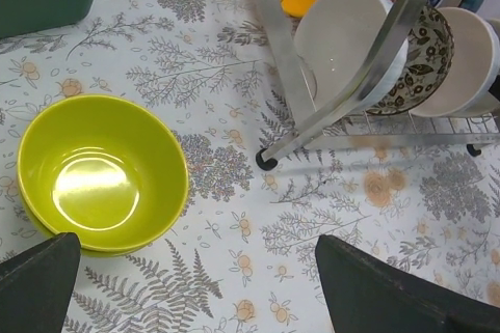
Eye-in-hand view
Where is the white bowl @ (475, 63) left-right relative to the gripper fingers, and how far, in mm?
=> right: 284 mm
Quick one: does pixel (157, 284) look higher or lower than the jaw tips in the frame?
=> lower
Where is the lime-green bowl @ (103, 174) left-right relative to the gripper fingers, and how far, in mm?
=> left: 74 mm
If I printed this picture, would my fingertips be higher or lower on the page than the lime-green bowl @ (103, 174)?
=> lower
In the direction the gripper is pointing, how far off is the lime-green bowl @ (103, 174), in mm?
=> 128 mm
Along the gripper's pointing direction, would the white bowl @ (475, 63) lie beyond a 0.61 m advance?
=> no
